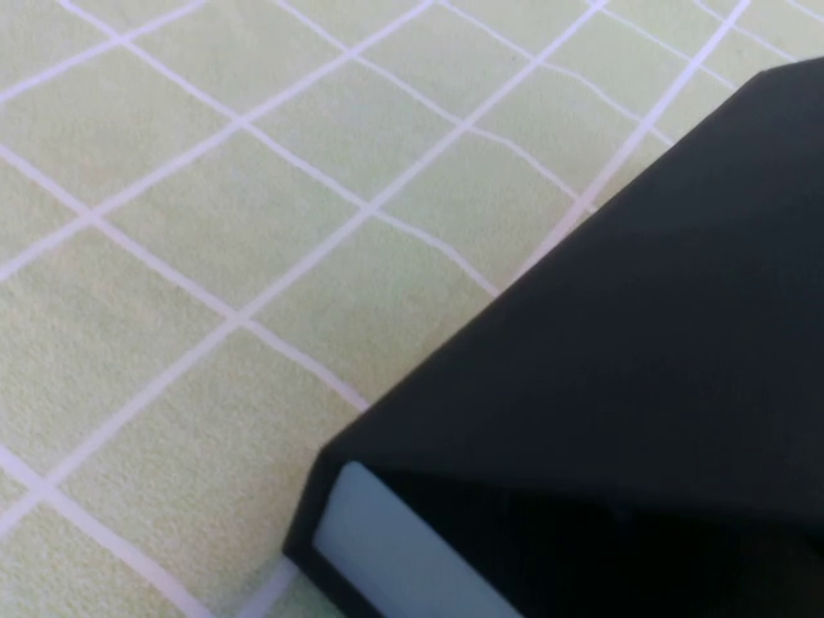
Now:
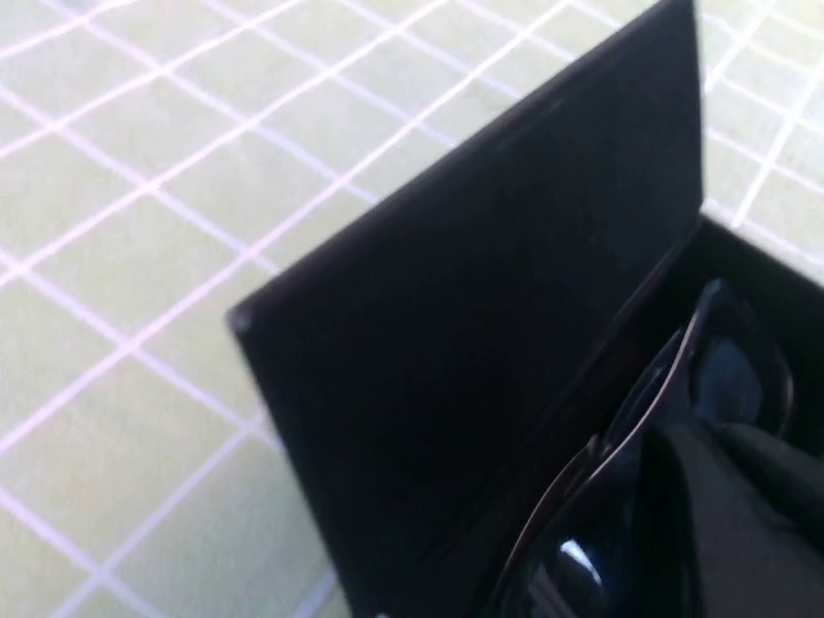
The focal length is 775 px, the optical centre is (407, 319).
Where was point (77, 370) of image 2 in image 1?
[23, 239]
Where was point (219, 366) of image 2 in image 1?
[203, 246]
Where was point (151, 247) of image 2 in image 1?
[120, 107]
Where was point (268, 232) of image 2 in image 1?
[264, 101]
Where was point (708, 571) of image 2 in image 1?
on the gripper
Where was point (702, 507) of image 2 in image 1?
on the gripper
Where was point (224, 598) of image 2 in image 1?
[207, 520]
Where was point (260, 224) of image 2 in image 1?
[255, 92]
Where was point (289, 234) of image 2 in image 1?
[289, 106]
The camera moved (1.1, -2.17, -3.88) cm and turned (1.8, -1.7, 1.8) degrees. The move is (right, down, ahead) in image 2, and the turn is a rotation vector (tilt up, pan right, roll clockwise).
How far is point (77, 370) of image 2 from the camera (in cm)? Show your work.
Match in image 1: (23, 239)
Lens distortion: small
Corrected for the turn = (23, 239) rotated by (-1.8, 1.7, -1.8) degrees = (50, 276)
Shift in y = 276 - 370 = -94 px
Pixels from centre = 276 - 319 = -43 px
Depth = (focal length * move down - pixels from centre * move ahead) / shift = (775 * (-2.17) - (-43) * (-3.88)) / (-94) = (-1681.75 - 166.84) / (-94) = -1848.59 / (-94) = 19.7 cm
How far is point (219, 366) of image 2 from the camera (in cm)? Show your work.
Match in image 1: (203, 246)
Lens distortion: small
Corrected for the turn = (203, 246) rotated by (-1.8, 1.7, -1.8) degrees = (226, 277)
Shift in y = 277 - 366 = -89 px
Pixels from centre = 277 - 319 = -42 px
Depth = (focal length * move down - pixels from centre * move ahead) / shift = (775 * (-2.17) - (-42) * (-3.88)) / (-89) = (-1681.75 - 162.96) / (-89) = -1844.71 / (-89) = 20.7 cm
